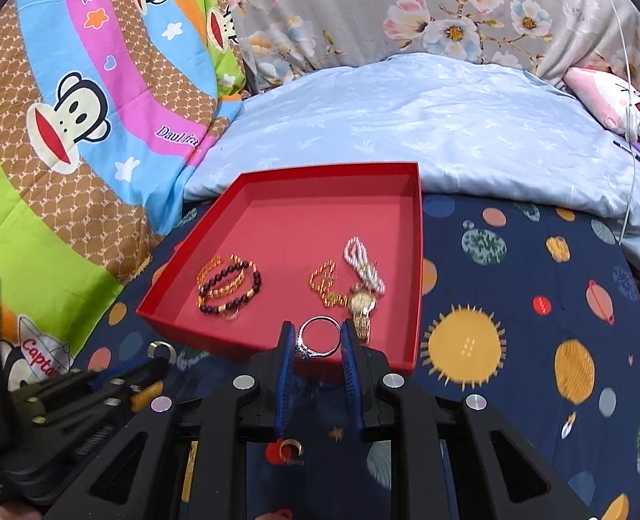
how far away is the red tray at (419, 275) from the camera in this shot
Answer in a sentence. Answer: Relative to the camera, the red tray at (419, 275) sits at a depth of 18.6 cm.
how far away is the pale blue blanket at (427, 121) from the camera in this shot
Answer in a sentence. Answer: Relative to the camera, the pale blue blanket at (427, 121) sits at a depth of 41.3 cm.
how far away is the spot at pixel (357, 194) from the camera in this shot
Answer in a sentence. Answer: Relative to the camera, the spot at pixel (357, 194) sits at a depth of 34.0 cm.
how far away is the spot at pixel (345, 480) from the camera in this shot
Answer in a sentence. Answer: Relative to the camera, the spot at pixel (345, 480) sits at a depth of 13.4 cm.
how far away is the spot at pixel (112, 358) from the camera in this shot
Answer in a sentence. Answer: Relative to the camera, the spot at pixel (112, 358) sits at a depth of 23.9 cm.
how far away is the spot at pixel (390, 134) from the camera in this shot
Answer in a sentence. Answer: Relative to the camera, the spot at pixel (390, 134) sits at a depth of 39.1 cm.
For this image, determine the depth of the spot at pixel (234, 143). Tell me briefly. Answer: The depth of the spot at pixel (234, 143) is 49.2 cm.
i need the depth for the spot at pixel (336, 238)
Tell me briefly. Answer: The spot at pixel (336, 238) sits 29.6 cm from the camera.
